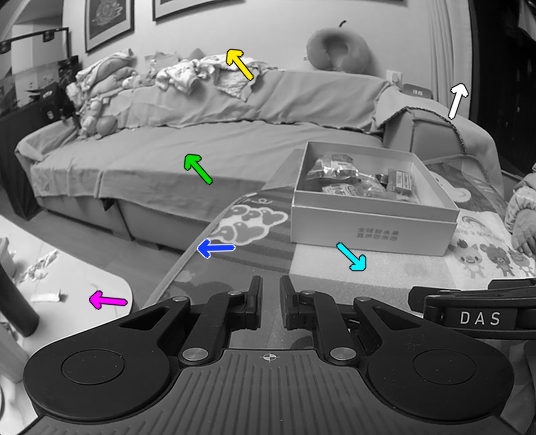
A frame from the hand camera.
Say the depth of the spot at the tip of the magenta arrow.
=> 360 mm
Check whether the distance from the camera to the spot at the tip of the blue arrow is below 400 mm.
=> Yes
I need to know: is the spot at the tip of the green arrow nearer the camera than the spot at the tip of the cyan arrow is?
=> No
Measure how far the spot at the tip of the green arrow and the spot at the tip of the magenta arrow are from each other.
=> 582 mm
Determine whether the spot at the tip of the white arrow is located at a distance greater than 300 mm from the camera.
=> Yes
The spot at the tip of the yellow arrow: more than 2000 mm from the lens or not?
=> No
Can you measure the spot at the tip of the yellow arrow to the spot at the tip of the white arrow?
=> 1233 mm
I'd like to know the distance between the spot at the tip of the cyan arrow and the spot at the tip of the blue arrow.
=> 181 mm
